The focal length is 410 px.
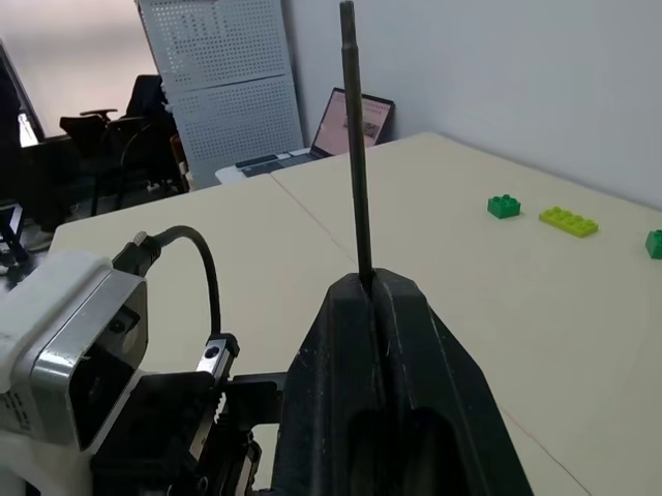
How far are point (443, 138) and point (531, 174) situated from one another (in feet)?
0.787

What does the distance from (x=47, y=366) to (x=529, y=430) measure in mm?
311

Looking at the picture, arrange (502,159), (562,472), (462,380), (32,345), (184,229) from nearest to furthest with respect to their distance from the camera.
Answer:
(462,380)
(32,345)
(184,229)
(562,472)
(502,159)

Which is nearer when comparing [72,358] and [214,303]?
[72,358]

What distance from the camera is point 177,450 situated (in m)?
0.131

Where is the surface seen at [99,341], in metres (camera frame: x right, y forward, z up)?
(-0.064, 0.114, -0.027)

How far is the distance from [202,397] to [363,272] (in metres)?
0.095

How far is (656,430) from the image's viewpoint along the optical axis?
28.4 cm

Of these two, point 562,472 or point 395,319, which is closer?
point 395,319

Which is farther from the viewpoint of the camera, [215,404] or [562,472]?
[562,472]

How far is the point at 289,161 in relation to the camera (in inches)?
49.46

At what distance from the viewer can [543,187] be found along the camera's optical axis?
0.628 metres

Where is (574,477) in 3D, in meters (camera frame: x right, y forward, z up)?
(0.164, 0.263, -0.153)

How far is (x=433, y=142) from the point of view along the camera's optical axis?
33.66 inches

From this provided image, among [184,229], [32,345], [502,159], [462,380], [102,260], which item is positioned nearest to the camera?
[462,380]

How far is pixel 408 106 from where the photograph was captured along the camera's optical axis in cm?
98.9

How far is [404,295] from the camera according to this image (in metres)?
0.078

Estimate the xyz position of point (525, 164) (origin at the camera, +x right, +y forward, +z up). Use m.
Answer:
(0.364, 0.727, 0.147)

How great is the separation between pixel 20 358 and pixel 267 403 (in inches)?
3.75

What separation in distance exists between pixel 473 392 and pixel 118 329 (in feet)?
0.346

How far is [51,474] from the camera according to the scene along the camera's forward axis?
0.386ft

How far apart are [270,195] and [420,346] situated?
26.94 inches

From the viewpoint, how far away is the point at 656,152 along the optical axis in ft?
1.729
